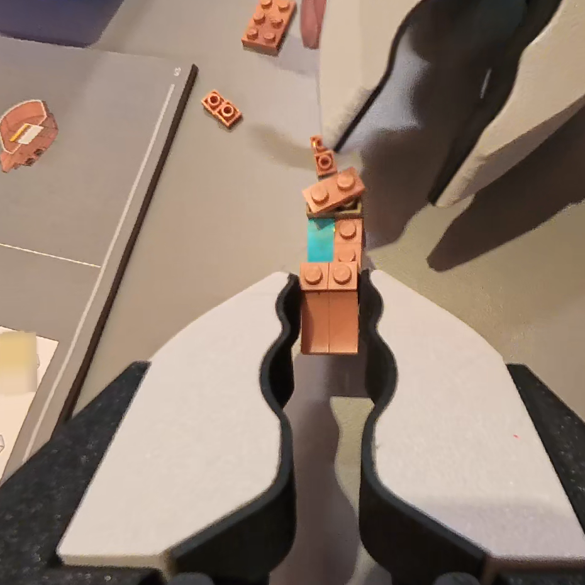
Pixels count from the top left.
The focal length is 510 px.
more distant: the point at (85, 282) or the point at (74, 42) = The point at (74, 42)
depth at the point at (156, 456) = 0.076 metres
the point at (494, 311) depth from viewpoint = 0.167 metres
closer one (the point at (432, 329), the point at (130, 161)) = The point at (432, 329)
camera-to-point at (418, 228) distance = 0.182 metres
